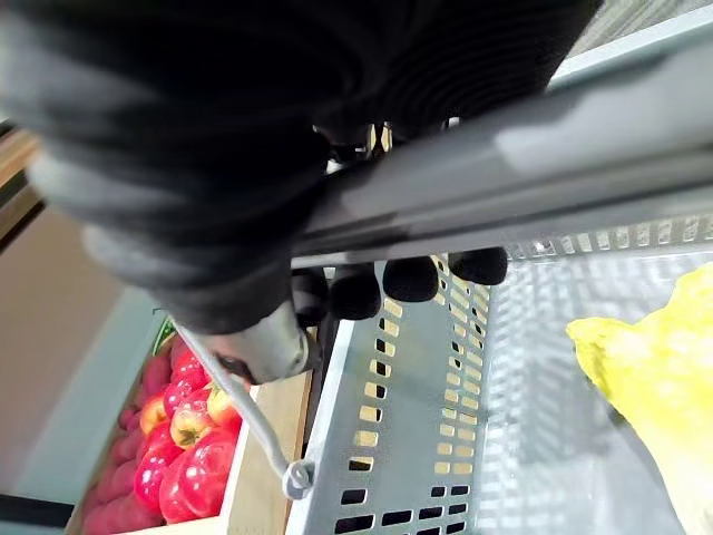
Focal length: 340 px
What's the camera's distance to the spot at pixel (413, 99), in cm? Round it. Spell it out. seven centimetres
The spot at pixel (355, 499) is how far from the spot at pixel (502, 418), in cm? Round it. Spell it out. sixteen centimetres
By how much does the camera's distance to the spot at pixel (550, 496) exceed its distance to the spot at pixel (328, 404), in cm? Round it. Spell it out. six centimetres
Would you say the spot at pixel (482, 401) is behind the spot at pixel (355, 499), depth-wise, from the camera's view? yes
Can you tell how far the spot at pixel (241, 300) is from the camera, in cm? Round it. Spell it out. seven centimetres
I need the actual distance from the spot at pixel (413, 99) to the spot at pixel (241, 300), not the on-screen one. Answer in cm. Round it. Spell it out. six centimetres
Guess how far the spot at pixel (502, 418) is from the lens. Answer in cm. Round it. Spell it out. twenty-eight centimetres
